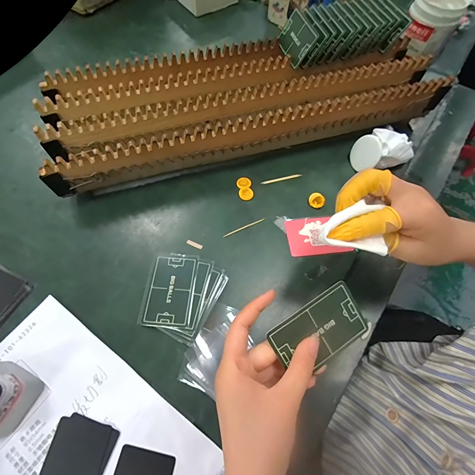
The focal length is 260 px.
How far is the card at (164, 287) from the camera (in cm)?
31.3
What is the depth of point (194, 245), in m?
0.342
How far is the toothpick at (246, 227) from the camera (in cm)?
35.8
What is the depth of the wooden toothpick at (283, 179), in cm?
39.9
